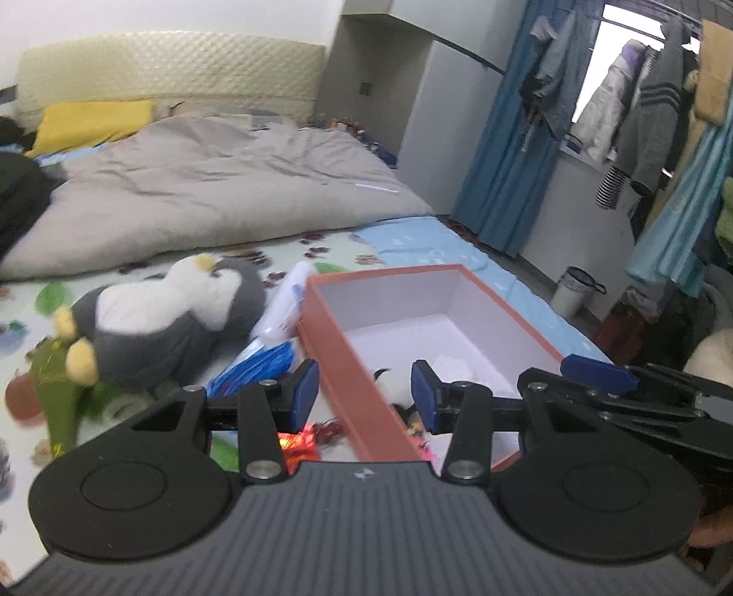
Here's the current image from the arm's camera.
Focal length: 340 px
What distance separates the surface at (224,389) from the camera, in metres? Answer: about 0.366 metres
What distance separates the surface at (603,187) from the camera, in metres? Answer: about 1.370 metres
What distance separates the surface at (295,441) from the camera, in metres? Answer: about 0.380 metres
